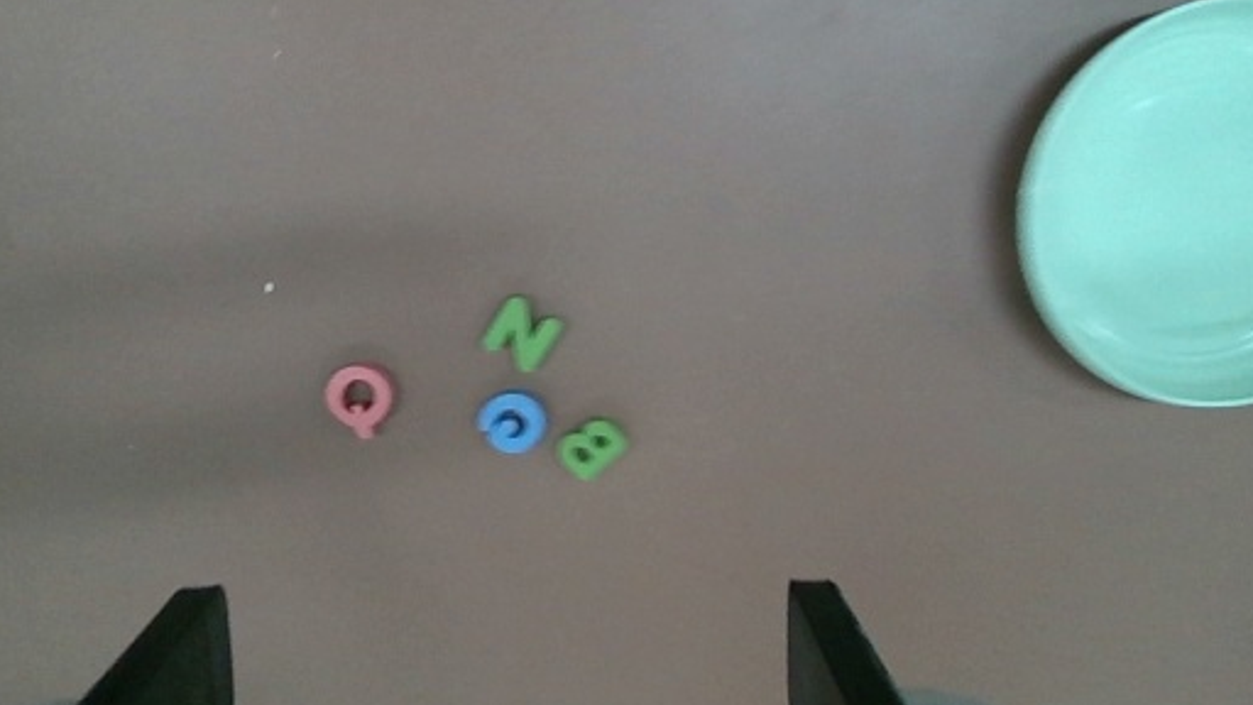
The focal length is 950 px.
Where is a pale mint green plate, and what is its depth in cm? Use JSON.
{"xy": [1183, 204], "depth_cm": 46.8}
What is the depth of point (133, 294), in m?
0.489
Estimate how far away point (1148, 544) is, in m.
0.501
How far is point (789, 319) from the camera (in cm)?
48.6
